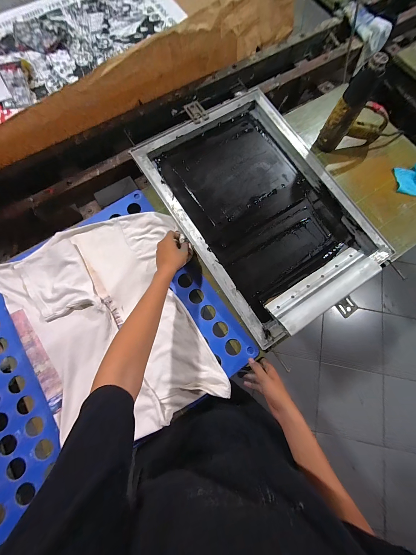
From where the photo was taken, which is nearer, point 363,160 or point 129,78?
point 129,78

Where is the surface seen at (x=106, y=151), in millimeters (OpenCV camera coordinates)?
(-330, -408, 718)

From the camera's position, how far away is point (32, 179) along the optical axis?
658 millimetres

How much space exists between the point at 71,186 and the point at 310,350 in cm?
149.1

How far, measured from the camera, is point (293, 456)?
424 mm

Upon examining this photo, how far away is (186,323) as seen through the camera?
571 mm

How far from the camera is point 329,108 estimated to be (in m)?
0.744

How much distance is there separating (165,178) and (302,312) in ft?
1.719

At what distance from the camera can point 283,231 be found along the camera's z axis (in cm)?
63.8

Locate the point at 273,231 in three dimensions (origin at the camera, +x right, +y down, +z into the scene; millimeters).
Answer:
(187, -132, 633)

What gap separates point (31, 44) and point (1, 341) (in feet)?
3.327

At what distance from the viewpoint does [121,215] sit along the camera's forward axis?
0.636 meters

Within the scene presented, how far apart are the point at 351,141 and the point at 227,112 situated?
0.417 meters

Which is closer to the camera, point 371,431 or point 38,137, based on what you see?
point 38,137

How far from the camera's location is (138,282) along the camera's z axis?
602mm

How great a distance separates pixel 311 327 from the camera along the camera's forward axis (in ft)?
4.731

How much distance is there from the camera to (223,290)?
1.893 ft

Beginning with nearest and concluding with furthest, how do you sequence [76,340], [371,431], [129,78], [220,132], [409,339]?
[76,340]
[129,78]
[220,132]
[371,431]
[409,339]

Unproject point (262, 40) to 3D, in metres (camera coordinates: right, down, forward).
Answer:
(0.201, -0.865, 0.809)

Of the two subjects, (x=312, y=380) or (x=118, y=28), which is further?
(x=312, y=380)

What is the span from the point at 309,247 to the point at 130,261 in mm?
505

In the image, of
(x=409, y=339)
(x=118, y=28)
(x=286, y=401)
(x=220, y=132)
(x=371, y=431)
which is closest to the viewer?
(x=286, y=401)

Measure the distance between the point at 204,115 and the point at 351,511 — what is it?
3.106 ft
